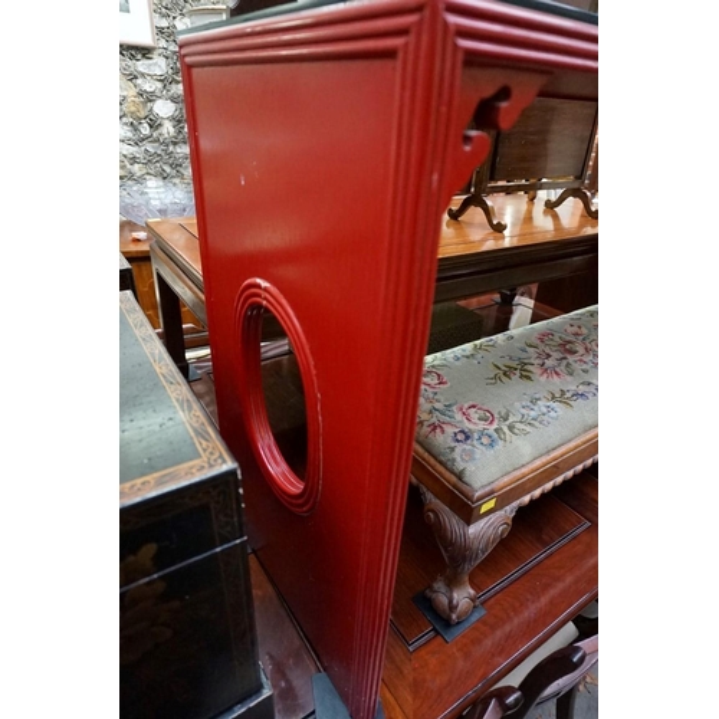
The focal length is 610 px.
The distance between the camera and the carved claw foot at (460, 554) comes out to 1.22 metres.
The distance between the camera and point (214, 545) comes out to 0.77 metres.
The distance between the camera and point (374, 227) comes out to 0.75 metres.
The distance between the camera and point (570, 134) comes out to 1.67 metres.
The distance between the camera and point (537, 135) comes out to 1.62 metres.
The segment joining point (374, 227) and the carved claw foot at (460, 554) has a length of 0.75 metres.
